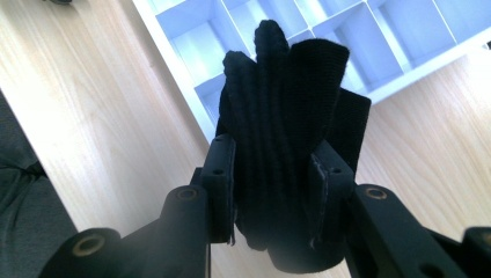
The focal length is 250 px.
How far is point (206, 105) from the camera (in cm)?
27.2
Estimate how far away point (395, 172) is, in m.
0.29
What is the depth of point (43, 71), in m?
0.26
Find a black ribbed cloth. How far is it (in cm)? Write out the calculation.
Position in the image: (288, 109)
Endpoints: (266, 248), (304, 41)
Span in the image = sqrt((304 - 266)**2 + (248 - 41)**2) = 210 px
True span ~ 7.8 cm
Distance from the camera = focal length * true span / span in the image = 250 * 7.8 / 210 = 9.3 cm
